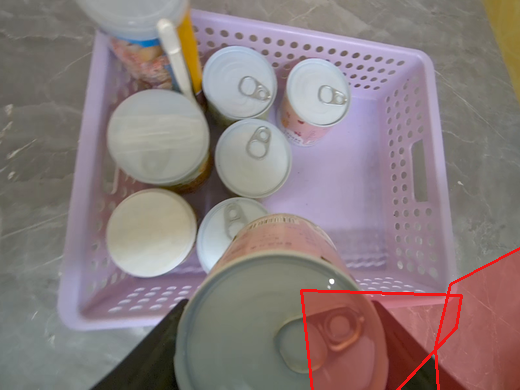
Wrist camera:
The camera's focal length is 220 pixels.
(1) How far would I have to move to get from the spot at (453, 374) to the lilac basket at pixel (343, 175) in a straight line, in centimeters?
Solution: 29.0
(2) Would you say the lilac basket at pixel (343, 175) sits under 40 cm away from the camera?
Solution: yes
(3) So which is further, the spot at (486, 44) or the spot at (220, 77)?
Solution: spot at (486, 44)
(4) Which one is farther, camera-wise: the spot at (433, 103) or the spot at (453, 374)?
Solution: spot at (453, 374)
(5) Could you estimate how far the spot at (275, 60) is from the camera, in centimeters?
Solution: 25.2
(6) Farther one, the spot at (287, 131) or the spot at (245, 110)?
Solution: spot at (287, 131)
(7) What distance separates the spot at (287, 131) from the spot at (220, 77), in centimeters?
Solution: 9.7
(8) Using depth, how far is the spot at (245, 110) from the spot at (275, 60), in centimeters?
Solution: 8.1
